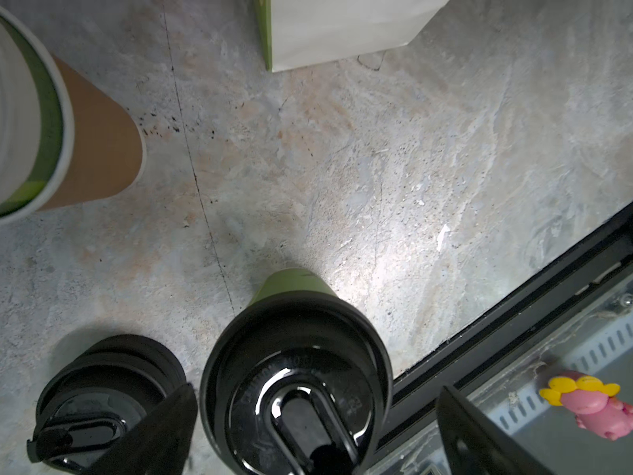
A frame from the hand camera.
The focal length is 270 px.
The estimated depth of the surface at [347, 359] from the camera is 11cm.
Comparing how far the surface at [155, 207] and the surface at [431, 459] are from the camera, the nearer is the surface at [155, 207].
When the surface at [539, 323] and the surface at [160, 116] are compared by distance to the camera, the closer is the surface at [160, 116].
The distance from the camera to the surface at [112, 422] is 18cm.
The depth at the surface at [457, 48] is 21cm.
